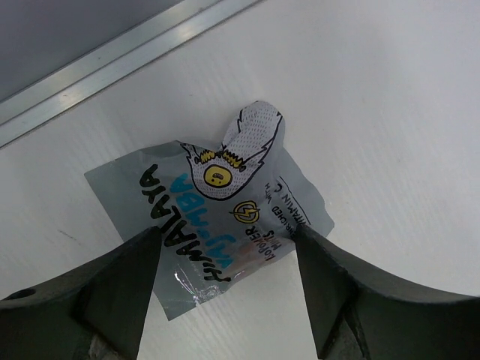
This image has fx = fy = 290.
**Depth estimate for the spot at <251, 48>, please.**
Approximately 14.1 centimeters.

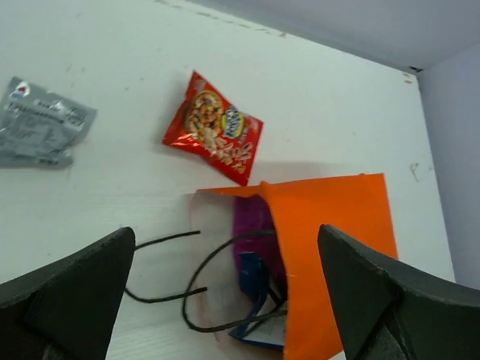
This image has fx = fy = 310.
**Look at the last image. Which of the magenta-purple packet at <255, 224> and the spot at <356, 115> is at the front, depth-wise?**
The magenta-purple packet at <255, 224>.

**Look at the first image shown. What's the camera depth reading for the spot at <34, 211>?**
Approximately 14.4 centimeters.

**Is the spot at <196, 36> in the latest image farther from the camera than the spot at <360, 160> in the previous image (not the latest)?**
Yes.

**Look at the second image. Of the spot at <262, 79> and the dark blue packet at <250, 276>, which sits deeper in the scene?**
The spot at <262, 79>.

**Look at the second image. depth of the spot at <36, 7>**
Approximately 37.9 centimeters.

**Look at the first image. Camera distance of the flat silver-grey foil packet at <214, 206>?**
Approximately 14.0 centimeters.

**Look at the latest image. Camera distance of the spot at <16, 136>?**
Approximately 33.5 centimeters.

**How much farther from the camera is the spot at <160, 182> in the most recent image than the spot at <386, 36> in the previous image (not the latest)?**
26.8 centimeters.

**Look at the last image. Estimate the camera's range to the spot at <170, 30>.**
Approximately 46.7 centimeters.

